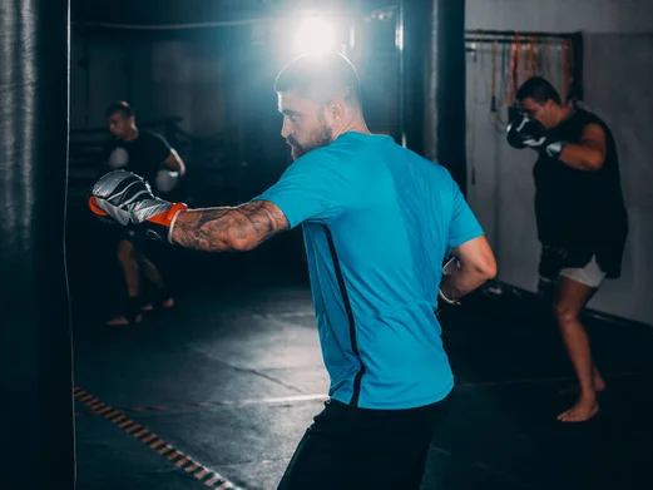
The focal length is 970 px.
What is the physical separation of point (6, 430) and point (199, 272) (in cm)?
930

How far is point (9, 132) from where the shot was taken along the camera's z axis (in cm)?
256

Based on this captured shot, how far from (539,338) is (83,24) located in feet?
41.2

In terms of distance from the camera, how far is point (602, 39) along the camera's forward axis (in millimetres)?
8377

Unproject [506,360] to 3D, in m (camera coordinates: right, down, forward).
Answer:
(1.32, 0.84, 7.05)

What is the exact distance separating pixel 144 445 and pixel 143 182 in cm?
269

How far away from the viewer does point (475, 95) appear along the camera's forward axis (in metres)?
9.70

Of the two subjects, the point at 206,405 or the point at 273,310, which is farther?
the point at 273,310

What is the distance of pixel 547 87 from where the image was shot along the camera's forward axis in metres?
5.72

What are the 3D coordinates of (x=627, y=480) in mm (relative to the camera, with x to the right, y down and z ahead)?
(1407, 1102, 4520)

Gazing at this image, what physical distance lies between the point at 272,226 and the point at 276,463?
263 centimetres

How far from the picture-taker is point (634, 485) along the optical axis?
445 cm

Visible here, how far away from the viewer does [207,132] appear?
71.4 feet

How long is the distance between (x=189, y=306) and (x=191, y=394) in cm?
336

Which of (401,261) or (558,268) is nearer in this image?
(401,261)

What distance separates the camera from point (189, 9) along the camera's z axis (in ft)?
58.2

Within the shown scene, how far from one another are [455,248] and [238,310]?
21.5ft

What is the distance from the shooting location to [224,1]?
54.8ft

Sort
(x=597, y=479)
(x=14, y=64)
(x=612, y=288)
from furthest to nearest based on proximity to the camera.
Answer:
(x=612, y=288), (x=597, y=479), (x=14, y=64)

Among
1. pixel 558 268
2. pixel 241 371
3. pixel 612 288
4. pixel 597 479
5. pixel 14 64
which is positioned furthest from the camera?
pixel 612 288

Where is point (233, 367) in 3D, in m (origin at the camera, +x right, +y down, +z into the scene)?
(-0.66, 0.88, 6.90)

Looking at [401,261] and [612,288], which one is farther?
[612,288]

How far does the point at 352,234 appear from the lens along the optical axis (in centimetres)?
252
